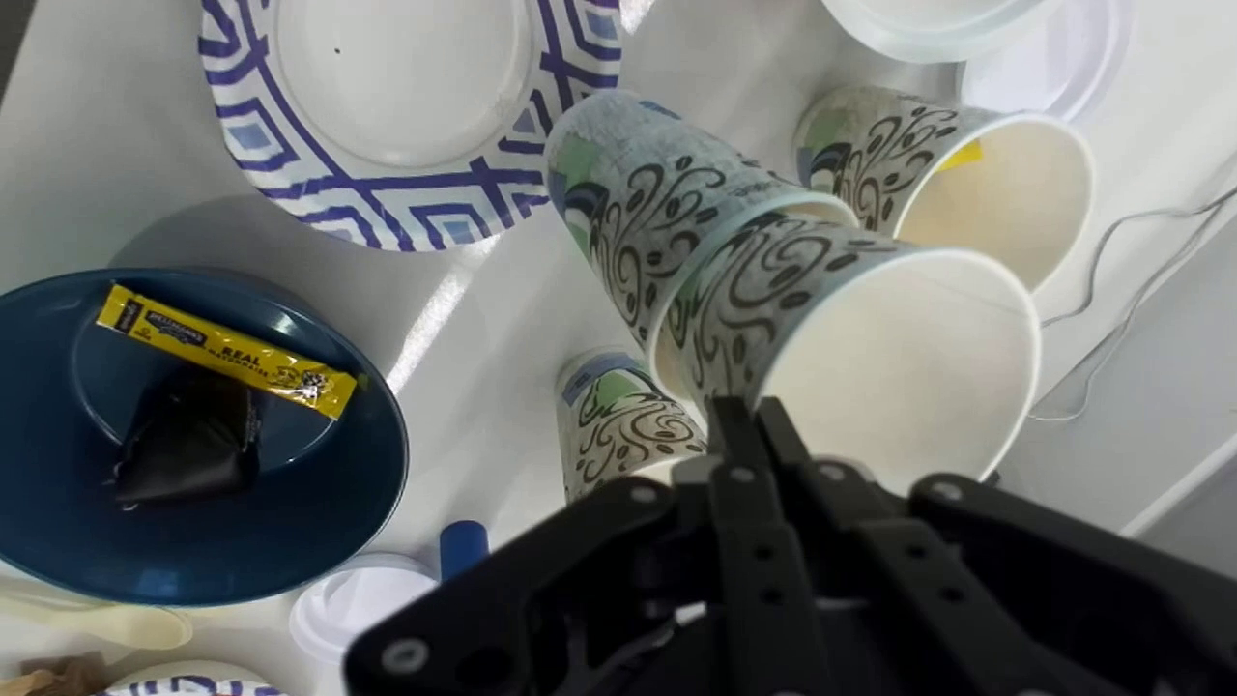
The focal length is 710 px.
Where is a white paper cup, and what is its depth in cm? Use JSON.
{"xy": [848, 322], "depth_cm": 21.1}
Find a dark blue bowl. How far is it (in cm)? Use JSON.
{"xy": [229, 549], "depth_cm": 35.0}
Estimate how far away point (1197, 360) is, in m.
0.456
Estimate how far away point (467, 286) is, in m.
0.356
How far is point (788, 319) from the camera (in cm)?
16.0
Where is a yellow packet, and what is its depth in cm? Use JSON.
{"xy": [182, 334], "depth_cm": 32.1}
